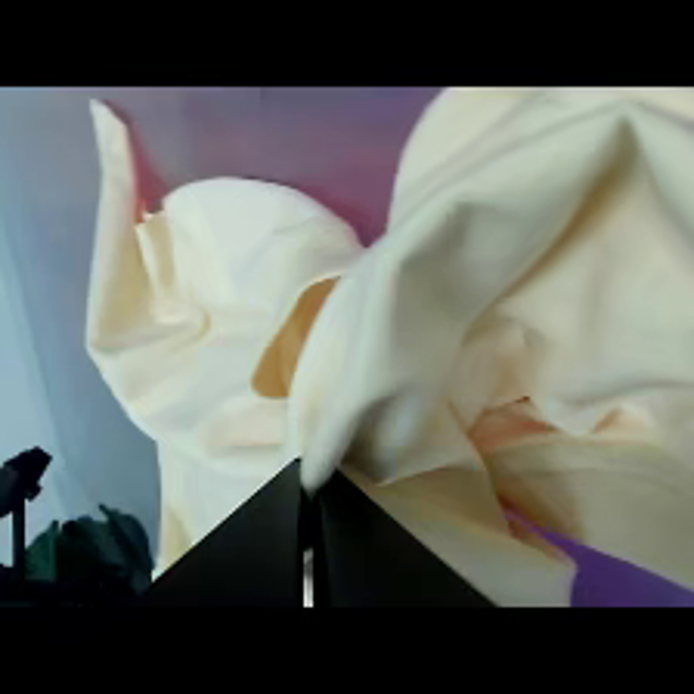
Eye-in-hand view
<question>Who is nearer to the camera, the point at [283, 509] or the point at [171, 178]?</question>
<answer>the point at [283, 509]</answer>
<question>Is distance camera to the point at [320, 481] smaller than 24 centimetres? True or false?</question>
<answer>true</answer>
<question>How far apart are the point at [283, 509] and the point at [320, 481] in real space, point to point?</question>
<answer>1.5 centimetres</answer>
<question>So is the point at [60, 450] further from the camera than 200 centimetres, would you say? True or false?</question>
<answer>false</answer>
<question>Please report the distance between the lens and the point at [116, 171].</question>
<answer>43.3 centimetres</answer>
